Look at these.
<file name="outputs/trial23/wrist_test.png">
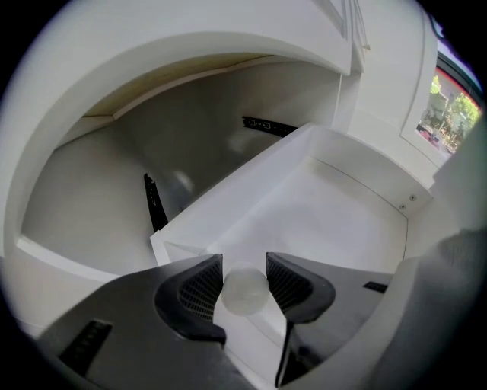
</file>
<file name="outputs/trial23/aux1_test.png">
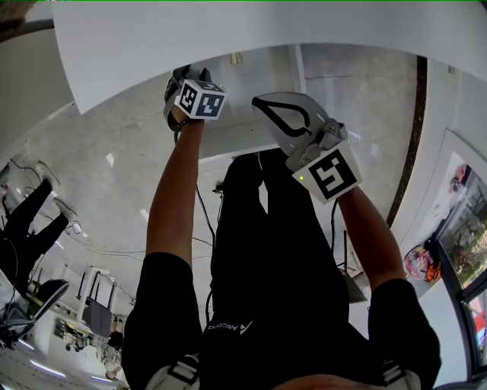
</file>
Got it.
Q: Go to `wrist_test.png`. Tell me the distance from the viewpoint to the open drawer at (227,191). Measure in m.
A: 0.113
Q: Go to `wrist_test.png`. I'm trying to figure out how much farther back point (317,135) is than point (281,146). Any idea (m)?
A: 0.035
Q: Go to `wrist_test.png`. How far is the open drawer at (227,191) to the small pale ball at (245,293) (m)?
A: 0.090
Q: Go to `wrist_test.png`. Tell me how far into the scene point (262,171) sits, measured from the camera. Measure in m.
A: 0.131
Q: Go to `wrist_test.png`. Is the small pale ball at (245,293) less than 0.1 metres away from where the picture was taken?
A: Yep.
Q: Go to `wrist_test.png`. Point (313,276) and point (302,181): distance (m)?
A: 0.155
